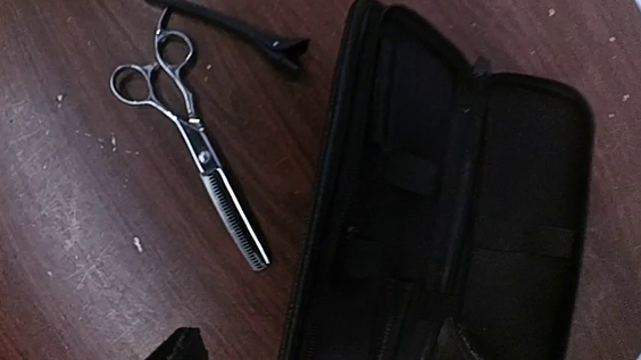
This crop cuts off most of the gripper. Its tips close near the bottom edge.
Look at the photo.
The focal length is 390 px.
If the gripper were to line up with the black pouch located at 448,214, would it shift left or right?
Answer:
right
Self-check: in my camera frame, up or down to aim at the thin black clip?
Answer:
up
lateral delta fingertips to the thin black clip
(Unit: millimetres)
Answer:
left by 21 mm
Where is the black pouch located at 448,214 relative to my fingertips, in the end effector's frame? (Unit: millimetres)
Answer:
right by 76 mm, down by 38 mm, forward by 119 mm
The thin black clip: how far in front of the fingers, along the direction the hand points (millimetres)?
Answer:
159 mm
